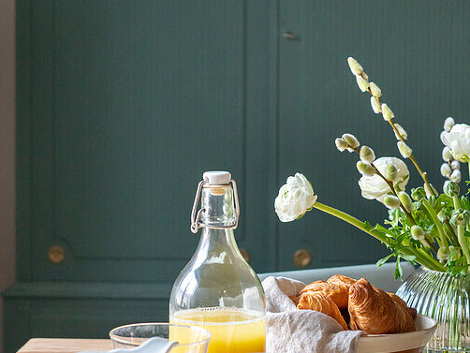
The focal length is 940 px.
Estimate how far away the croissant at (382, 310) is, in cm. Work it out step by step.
Endpoints: (348, 312), (416, 312)
Physical span ≈ 7.2 cm
Apparent span = 416 − 348 = 68 px
Distance = focal length × physical span ÷ apparent span = 940 × 7.2 ÷ 68 = 99.5 cm
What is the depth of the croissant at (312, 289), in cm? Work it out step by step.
Endpoints: (295, 297), (325, 297)
Physical span ≈ 3.4 cm
Apparent span = 325 − 295 = 30 px
Distance = focal length × physical span ÷ apparent span = 940 × 3.4 ÷ 30 = 106.5 cm
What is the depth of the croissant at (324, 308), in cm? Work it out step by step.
Endpoints: (295, 301), (347, 325)
Physical span ≈ 6.3 cm
Apparent span = √((347 − 295)² + (325 − 301)²) = 57 px
Distance = focal length × physical span ÷ apparent span = 940 × 6.3 ÷ 57 = 103.9 cm
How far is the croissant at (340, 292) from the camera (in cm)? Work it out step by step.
Endpoints: (350, 277), (340, 308)
Physical span ≈ 3.7 cm
Apparent span = √((350 − 340)² + (308 − 277)²) = 33 px
Distance = focal length × physical span ÷ apparent span = 940 × 3.7 ÷ 33 = 105.4 cm
